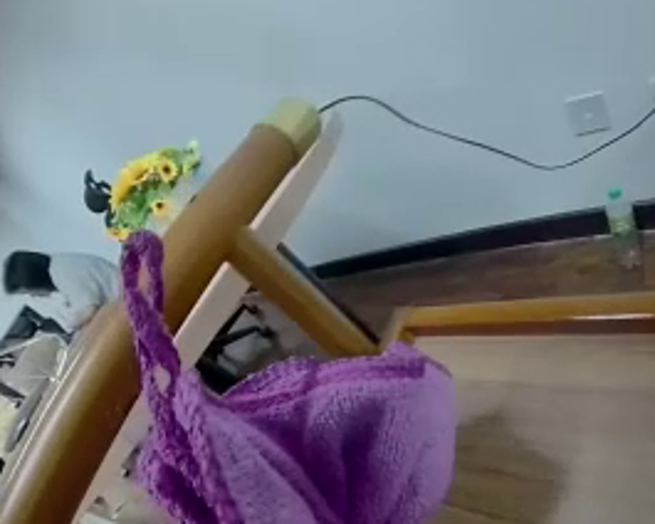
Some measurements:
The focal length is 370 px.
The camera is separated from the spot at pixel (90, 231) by 295.8 centimeters.
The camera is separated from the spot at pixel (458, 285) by 115.1 centimeters.
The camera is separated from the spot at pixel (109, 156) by 187.5 centimeters.
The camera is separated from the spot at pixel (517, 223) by 102.1 centimeters.
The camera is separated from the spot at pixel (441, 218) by 117.8 centimeters.
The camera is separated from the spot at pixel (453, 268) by 122.1 centimeters.
